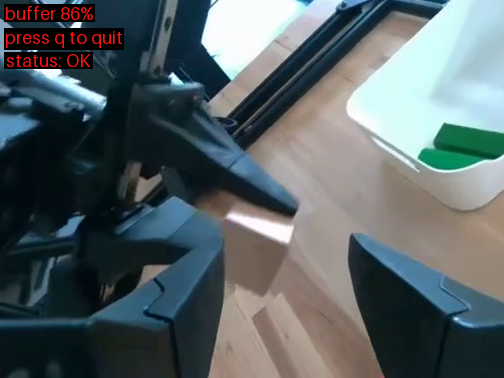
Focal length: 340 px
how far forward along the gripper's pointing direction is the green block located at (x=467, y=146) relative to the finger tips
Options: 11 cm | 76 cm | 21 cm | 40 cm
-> 21 cm
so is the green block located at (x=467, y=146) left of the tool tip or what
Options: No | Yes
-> No
